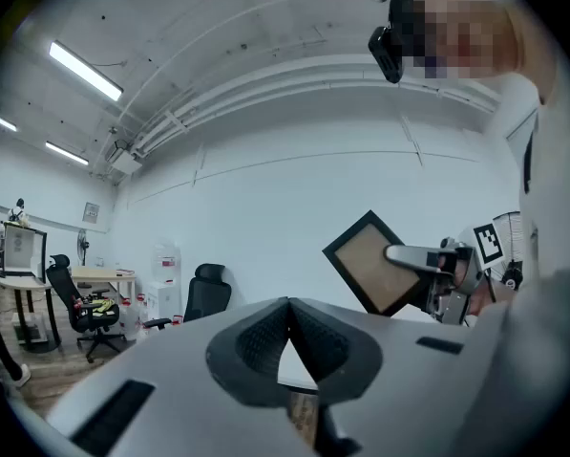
> Depth of point (281,92) from the viewer? Use meters.
1.05
> how far is it point (239,277) to point (338,187)
Use meters.
1.14
> I'd like the distance from the camera to point (336,145). Use meters.
1.15
